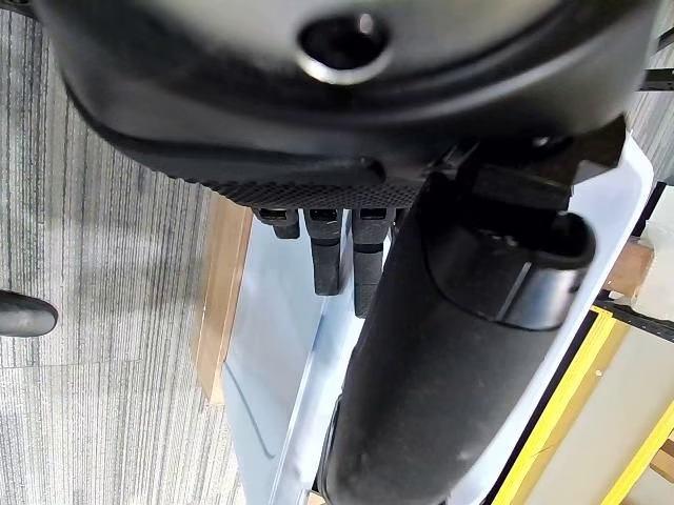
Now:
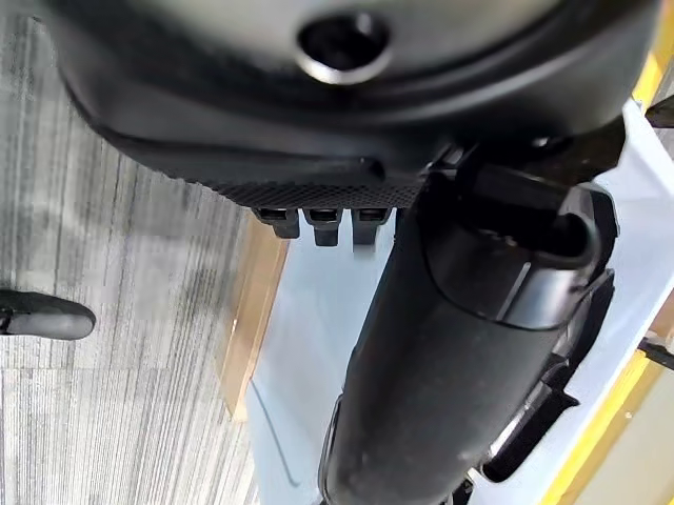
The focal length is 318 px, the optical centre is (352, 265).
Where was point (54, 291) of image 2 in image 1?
[9, 287]
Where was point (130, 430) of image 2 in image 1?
[107, 424]
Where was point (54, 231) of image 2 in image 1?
[2, 224]
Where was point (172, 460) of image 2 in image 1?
[155, 450]
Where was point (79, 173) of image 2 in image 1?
[23, 160]
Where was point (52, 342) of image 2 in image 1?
[13, 340]
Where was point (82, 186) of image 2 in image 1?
[27, 174]
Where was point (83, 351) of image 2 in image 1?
[48, 348]
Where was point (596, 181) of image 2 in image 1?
hidden
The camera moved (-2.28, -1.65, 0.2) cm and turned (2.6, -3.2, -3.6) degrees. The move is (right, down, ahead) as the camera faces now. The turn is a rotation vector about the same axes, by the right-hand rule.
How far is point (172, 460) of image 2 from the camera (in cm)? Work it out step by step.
In image 1: (155, 450)
Lens distortion: small
Corrected for the turn = (155, 450) rotated by (-2.6, 3.2, 3.6) degrees = (163, 451)
Shift in x = 163 − 172 = -9 px, too small to triangulate
Depth by eye ≈ 69.8 cm
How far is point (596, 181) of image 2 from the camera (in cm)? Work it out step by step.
In image 1: hidden, so can't triangulate
Depth by eye ≈ 31.5 cm
